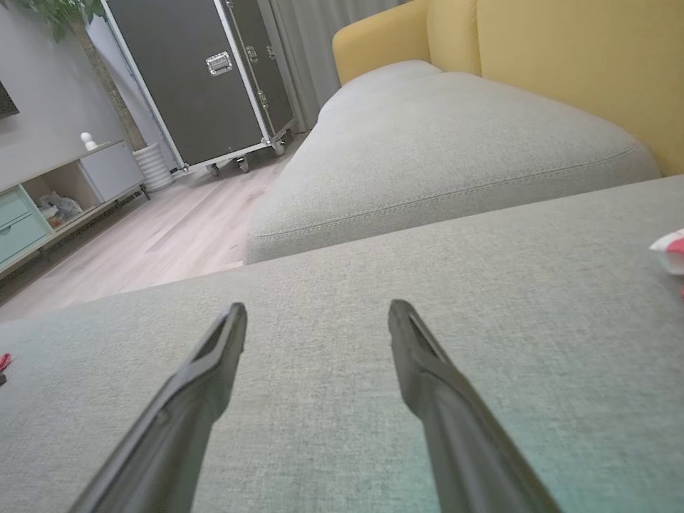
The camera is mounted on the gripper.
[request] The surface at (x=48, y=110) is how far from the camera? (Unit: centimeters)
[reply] 239.1 centimeters
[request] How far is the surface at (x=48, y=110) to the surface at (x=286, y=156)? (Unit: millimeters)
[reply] 1745 millimeters
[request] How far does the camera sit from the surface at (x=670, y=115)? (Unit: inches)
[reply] 17.1 inches
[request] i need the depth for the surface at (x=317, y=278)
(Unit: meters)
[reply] 0.260 meters
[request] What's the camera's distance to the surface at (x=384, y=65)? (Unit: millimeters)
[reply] 2395 millimeters
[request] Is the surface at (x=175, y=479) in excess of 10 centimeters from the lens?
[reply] no
